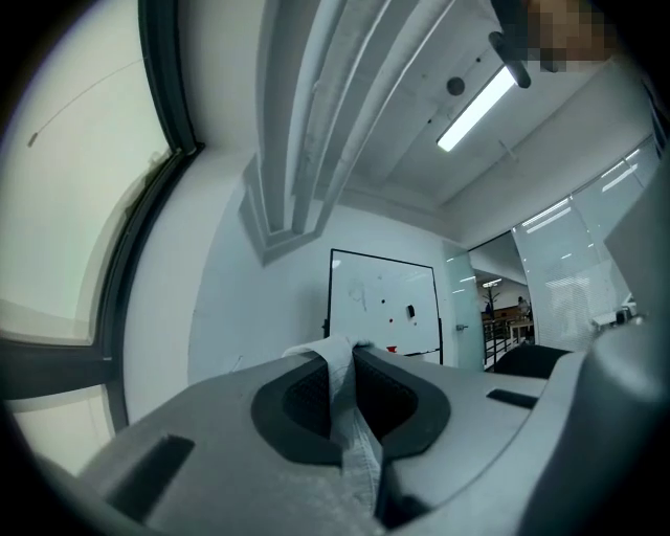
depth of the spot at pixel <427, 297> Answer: 1.48 meters
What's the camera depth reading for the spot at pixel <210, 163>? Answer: 0.46 meters
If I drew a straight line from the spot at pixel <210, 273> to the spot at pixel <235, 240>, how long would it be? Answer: 0.32 meters
